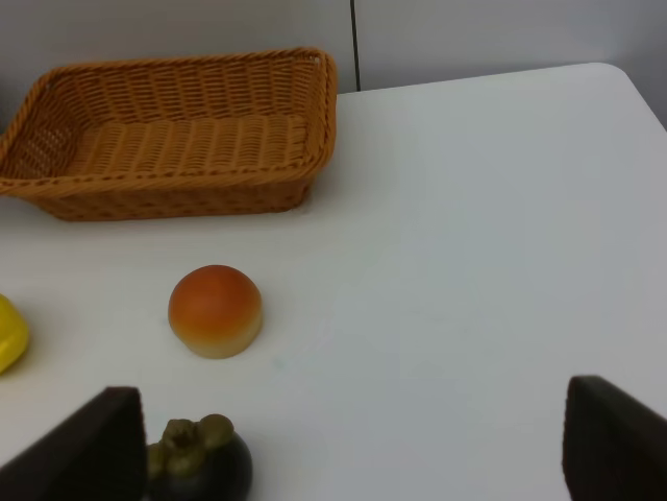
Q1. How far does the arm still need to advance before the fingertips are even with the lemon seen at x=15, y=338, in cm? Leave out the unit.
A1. 29.6

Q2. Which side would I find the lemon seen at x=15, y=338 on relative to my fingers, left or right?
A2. left

